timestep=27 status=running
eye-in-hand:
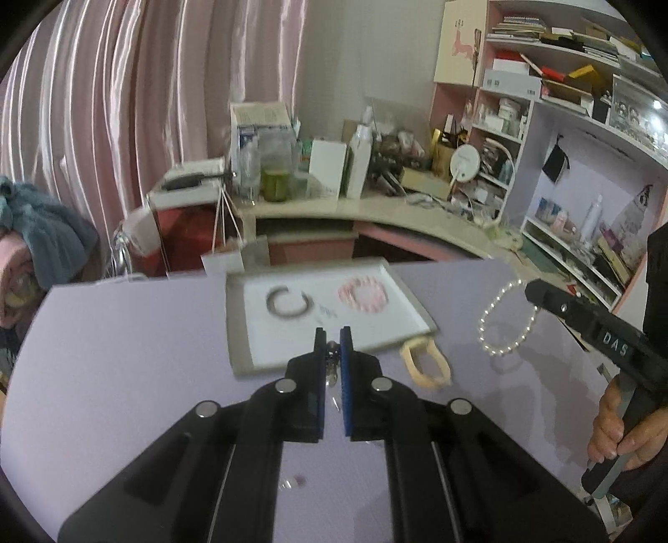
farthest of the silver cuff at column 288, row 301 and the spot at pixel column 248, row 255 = spot at pixel column 248, row 255
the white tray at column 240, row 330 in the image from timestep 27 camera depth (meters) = 0.345
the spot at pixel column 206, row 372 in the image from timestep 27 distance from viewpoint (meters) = 0.282
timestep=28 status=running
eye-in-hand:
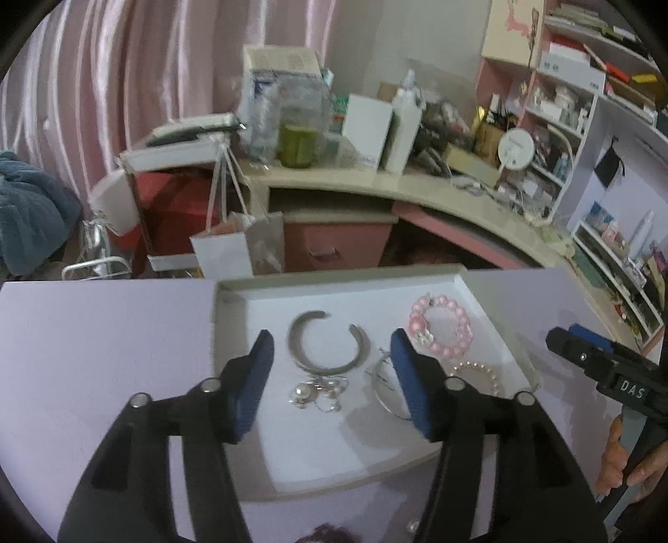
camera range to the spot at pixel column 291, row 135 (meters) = 0.482
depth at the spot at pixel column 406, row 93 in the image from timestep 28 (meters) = 0.667
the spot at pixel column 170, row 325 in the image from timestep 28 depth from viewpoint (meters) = 0.204
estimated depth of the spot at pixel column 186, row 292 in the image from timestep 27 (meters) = 0.387
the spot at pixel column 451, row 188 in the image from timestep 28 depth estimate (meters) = 0.681
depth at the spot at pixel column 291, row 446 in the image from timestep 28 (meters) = 0.153
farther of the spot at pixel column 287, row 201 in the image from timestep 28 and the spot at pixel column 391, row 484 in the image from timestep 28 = spot at pixel column 287, row 201 in the image from timestep 28
